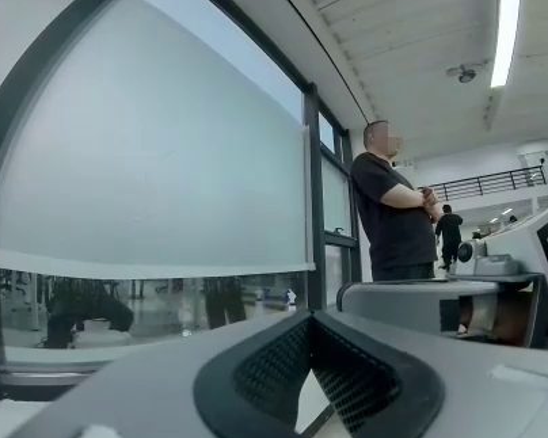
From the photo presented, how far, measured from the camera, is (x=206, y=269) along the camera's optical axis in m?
0.880

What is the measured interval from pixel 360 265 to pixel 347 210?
0.625 m

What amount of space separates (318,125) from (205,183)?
49.74 inches

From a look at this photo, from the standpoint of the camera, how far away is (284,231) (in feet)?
4.343

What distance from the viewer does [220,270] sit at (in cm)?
92.9

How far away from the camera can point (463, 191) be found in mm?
3937

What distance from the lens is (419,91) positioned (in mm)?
1942

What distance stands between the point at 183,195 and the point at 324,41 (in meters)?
1.795

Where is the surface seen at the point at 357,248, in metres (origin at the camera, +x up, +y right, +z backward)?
(-0.342, 0.924, -2.139)

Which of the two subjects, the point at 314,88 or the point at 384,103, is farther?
the point at 384,103

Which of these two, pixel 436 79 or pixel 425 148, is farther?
pixel 425 148

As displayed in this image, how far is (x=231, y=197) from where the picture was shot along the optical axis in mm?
1029

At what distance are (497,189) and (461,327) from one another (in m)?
6.527

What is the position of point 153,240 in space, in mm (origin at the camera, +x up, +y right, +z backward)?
(-81, -448, -724)

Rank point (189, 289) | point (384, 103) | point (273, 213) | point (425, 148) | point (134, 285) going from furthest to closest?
point (425, 148) → point (384, 103) → point (273, 213) → point (189, 289) → point (134, 285)

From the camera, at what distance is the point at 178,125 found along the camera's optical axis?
83.5cm

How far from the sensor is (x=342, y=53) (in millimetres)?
1626

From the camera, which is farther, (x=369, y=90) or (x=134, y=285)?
(x=369, y=90)

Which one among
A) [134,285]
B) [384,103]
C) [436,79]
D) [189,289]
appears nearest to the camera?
[134,285]

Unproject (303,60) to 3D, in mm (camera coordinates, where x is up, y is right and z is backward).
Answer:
(1481, 224, -1590)

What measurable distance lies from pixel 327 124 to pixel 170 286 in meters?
2.274

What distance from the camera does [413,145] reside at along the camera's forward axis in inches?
119.95

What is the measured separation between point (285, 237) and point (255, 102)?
920mm
